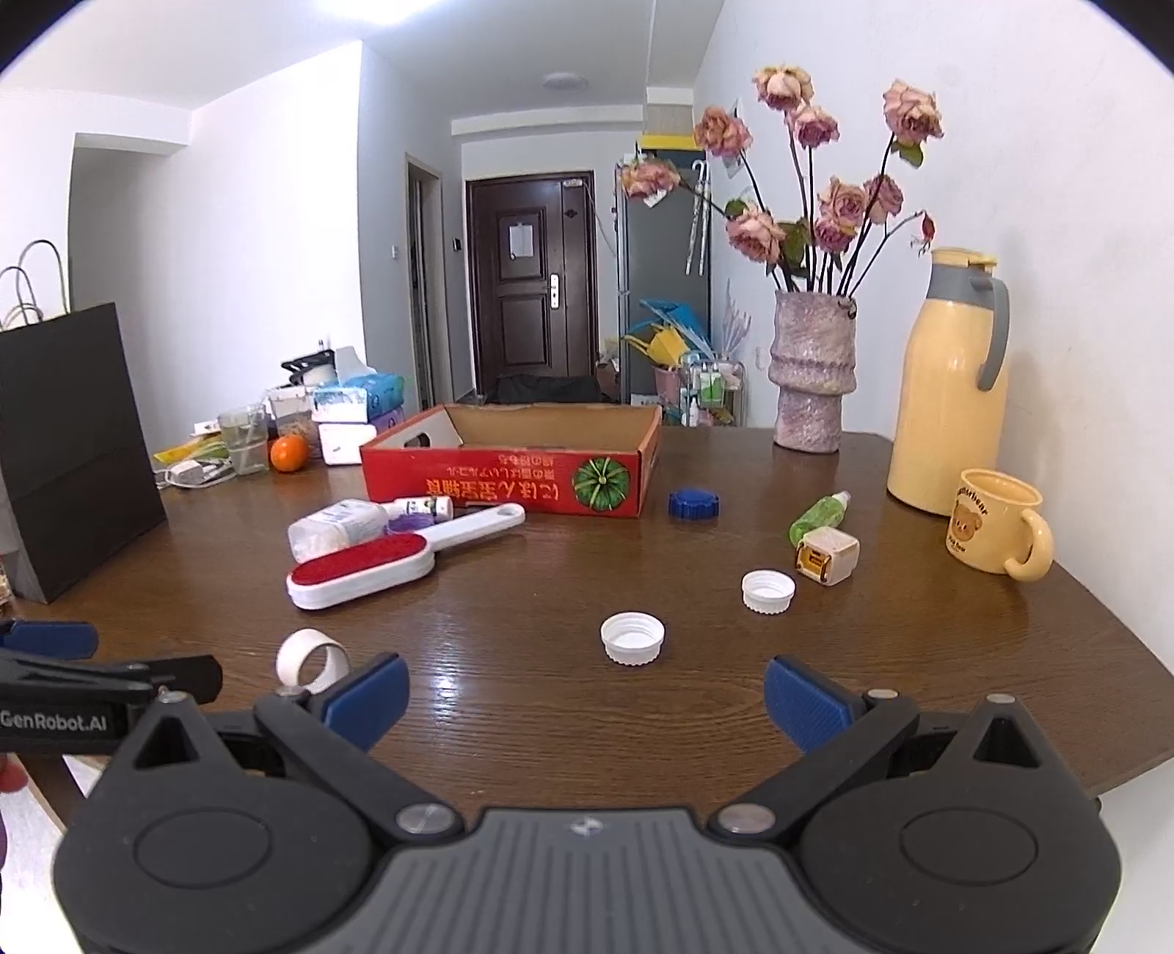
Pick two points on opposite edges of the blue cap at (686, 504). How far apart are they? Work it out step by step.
True size ≈ 5.3 cm
Edge pixels: (668, 504), (719, 504)
Size in pixels = 719 - 668 = 51 px
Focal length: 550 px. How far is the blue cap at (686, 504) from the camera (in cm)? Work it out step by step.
Distance = focal length · true size / size in pixels = 550 · 5.3 / 51 = 57.2 cm
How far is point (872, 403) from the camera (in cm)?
107.1
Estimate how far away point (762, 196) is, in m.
1.73
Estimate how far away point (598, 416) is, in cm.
74.4
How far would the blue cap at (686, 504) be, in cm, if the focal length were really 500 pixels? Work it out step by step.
Distance = focal length · true size / size in pixels = 500 · 5.3 / 51 = 52.0 cm
